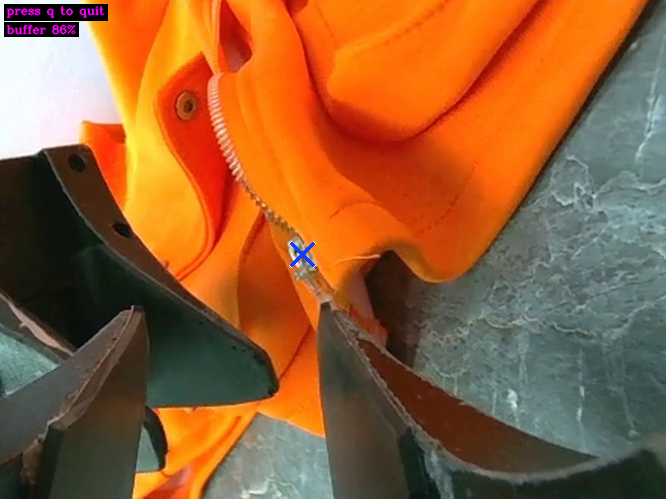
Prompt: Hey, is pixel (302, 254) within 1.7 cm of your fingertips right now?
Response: no

